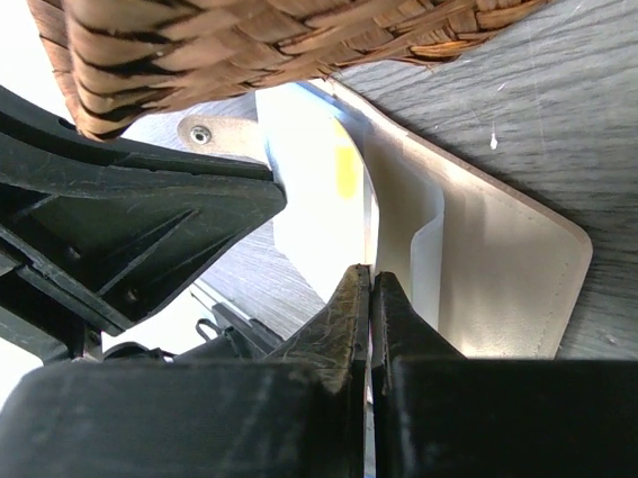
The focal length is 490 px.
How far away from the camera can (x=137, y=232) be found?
0.192 m

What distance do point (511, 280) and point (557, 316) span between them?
0.014 m

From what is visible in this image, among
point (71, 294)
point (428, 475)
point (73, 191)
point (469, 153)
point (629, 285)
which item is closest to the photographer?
point (428, 475)

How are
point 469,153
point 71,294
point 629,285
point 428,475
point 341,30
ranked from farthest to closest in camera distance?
point 71,294 > point 469,153 > point 629,285 > point 341,30 > point 428,475

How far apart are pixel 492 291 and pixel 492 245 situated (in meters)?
0.015

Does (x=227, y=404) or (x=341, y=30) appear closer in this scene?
(x=227, y=404)

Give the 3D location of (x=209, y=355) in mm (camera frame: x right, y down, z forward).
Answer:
(-96, 105, 455)

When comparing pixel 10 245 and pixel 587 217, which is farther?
pixel 10 245

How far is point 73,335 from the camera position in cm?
19.0

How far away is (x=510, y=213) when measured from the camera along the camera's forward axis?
0.356ft

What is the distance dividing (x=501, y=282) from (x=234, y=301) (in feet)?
1.252

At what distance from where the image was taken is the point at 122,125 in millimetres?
77

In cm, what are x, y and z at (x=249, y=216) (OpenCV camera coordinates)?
(-2.8, -1.0, 21.0)

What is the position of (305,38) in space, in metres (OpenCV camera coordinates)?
(-0.002, -0.027, 0.066)

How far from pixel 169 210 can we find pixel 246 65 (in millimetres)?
130

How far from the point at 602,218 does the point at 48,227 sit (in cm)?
17.0

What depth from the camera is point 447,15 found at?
7.7cm

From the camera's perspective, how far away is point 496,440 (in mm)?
31

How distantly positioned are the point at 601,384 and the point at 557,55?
0.076 meters

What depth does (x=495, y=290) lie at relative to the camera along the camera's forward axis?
0.124 metres

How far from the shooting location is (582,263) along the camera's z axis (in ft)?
0.318

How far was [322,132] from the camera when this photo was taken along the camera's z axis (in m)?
0.171

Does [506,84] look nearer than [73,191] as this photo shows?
Yes
